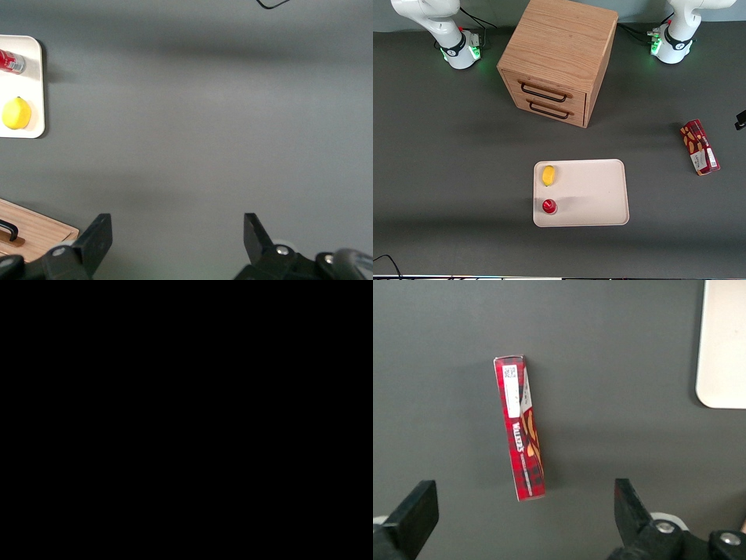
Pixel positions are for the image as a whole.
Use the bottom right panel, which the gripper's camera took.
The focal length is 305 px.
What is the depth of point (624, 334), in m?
0.533
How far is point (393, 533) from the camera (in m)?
0.111
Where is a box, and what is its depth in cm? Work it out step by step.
Pixel: (520, 426)
Endpoints: (508, 356), (532, 497)
Span in the image = √((532 − 508)² + (497 − 356)²) = 143 px
Physical span ≈ 23.4 cm
Distance from the camera = focal length × physical span ÷ span in the image = 305 × 23.4 ÷ 143 = 49.9 cm
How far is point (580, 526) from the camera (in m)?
0.564
